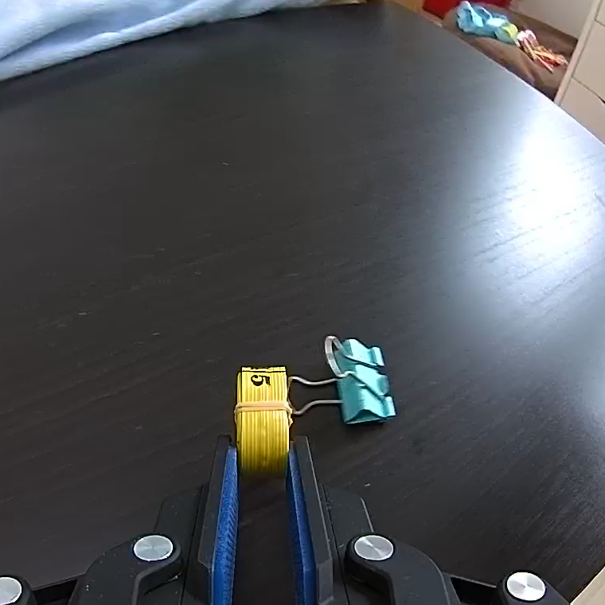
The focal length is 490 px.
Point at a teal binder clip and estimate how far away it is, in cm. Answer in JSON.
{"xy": [364, 388], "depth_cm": 14.9}
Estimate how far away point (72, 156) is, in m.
0.222
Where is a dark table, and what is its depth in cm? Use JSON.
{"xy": [97, 241], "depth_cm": 19.1}
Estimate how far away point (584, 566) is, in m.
0.123
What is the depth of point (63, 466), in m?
0.141
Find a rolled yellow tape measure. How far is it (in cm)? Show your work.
Position in the image: (262, 424)
Opposite edges: (262, 368), (262, 477)
Size in pixels = 477 − 368 = 109 px
True size ≈ 2.7 cm
Distance from the camera = focal length × true size ÷ size in pixels = 490 × 2.7 ÷ 109 = 12.1 cm
